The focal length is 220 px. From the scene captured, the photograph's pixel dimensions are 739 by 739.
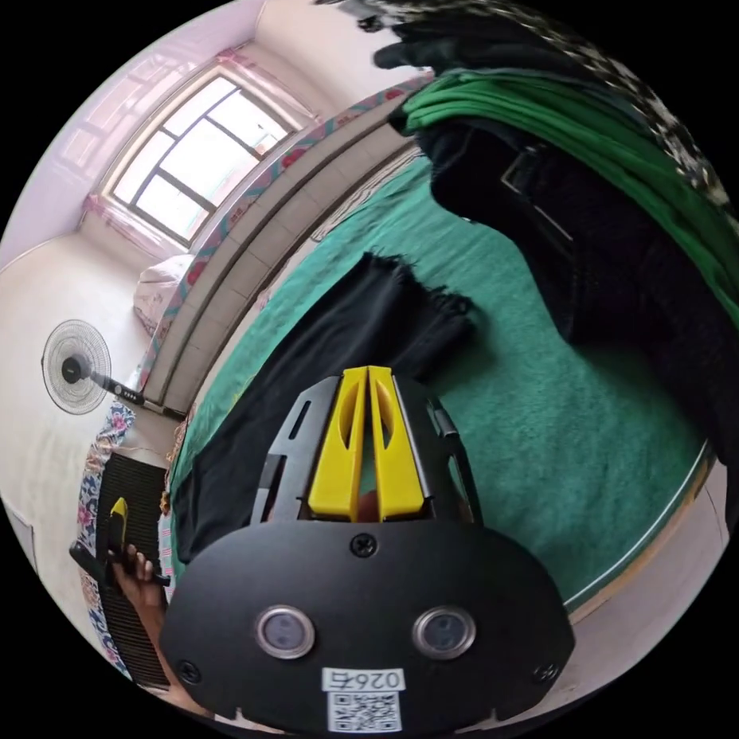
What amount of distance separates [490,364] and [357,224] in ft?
3.947

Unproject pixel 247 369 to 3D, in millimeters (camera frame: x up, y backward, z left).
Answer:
(2, -1350, 810)

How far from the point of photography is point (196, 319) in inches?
111.18

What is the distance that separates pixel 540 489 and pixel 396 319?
0.525 meters

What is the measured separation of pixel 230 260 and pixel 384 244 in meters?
2.864

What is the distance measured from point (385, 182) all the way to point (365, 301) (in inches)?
46.99

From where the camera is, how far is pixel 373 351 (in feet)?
1.989

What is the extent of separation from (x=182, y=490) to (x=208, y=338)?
2624mm

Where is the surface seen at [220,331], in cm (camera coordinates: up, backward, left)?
(63.3, -313.3, 242.5)

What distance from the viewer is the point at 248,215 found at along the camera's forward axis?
2418mm

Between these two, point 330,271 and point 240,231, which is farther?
point 240,231

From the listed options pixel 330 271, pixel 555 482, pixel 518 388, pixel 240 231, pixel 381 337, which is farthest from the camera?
pixel 240 231

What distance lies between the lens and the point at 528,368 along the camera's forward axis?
401 millimetres

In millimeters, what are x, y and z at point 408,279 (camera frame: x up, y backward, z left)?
(265, -621, -113)

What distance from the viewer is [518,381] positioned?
15.94 inches

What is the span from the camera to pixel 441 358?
0.510 metres

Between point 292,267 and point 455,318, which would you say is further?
point 292,267

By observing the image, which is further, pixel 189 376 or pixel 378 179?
pixel 189 376

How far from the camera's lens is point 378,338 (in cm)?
60.7

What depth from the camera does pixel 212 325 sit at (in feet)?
9.874

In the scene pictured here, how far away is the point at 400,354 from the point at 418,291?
20.1 centimetres

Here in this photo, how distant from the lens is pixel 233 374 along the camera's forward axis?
146.4cm

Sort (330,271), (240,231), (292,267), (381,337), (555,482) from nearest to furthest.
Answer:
(555,482)
(381,337)
(330,271)
(292,267)
(240,231)
